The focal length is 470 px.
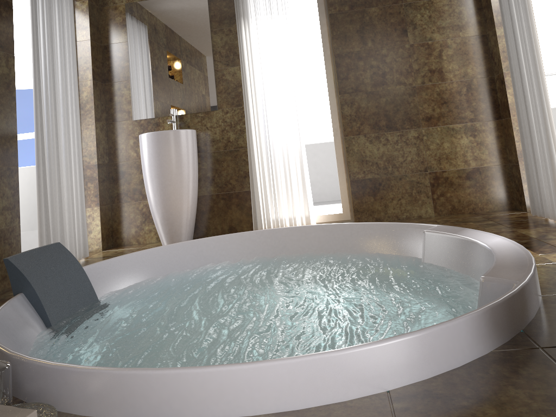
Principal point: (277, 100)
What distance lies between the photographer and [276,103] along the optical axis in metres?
3.98

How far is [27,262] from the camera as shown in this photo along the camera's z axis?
1732 millimetres

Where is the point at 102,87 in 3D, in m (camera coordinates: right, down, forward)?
(-1.57, -0.12, 4.18)

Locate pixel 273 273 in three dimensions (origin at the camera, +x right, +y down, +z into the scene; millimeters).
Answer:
(-18, 761, 2065)

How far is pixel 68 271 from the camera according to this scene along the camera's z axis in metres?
1.88

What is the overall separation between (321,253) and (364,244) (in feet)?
0.75

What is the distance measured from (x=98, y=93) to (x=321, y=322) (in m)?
3.26

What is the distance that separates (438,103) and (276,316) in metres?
2.79

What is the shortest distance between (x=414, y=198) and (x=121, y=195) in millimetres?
2475

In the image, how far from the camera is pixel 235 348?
127 centimetres

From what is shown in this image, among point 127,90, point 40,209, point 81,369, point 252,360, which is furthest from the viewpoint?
point 127,90

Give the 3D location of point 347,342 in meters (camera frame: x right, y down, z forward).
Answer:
(0.18, 0.64, 1.23)

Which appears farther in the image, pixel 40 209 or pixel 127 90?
pixel 127 90

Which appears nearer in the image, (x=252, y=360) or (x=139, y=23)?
(x=252, y=360)

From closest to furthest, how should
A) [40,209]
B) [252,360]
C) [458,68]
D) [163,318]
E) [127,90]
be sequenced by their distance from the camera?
1. [252,360]
2. [163,318]
3. [40,209]
4. [458,68]
5. [127,90]

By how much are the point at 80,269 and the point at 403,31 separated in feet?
9.98

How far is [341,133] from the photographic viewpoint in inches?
159

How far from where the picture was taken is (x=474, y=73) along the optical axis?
386 centimetres

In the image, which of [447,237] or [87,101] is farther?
[87,101]

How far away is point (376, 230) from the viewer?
7.74ft

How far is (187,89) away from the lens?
412cm

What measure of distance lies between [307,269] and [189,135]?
1.93 m

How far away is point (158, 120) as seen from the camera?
412cm
